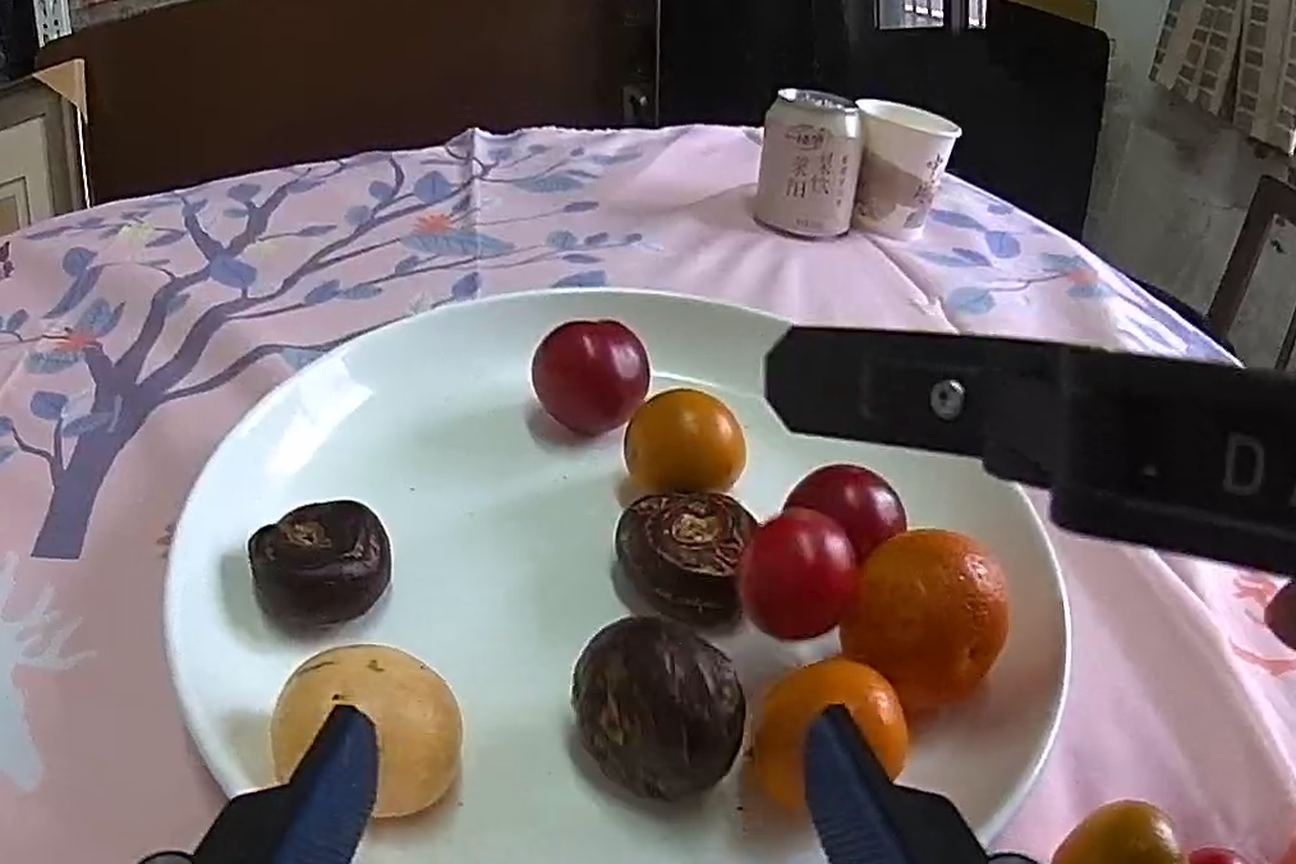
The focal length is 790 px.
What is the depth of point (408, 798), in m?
0.155
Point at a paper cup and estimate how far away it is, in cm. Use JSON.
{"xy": [908, 165], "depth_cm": 43.9}
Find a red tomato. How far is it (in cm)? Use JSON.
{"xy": [799, 574], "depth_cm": 18.1}
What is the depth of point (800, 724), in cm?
16.2
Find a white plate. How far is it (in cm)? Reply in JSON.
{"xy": [460, 450], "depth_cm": 27.2}
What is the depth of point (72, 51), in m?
0.808
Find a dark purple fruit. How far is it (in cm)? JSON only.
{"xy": [658, 706], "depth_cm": 17.1}
